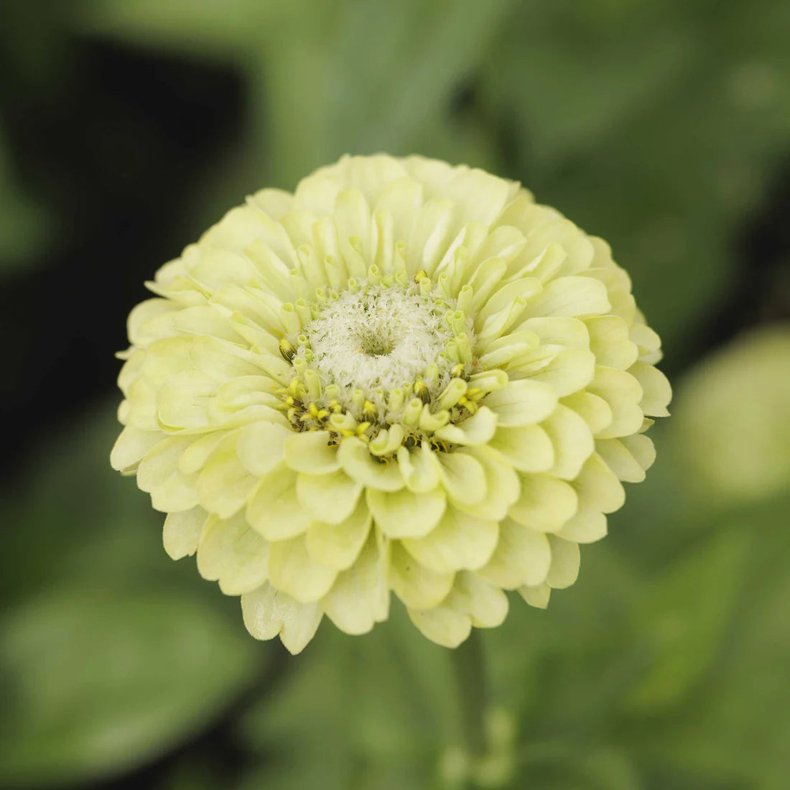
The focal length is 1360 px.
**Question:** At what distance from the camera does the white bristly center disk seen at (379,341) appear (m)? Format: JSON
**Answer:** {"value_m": 0.193}

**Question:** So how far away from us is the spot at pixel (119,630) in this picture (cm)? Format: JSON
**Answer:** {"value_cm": 28.3}

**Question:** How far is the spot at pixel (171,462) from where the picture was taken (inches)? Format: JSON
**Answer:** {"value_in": 7.2}

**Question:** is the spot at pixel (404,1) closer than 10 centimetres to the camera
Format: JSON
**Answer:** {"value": false}

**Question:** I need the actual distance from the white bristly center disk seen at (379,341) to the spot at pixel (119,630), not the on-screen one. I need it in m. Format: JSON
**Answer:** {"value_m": 0.119}

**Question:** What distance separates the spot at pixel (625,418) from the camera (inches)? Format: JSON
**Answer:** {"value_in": 7.0}

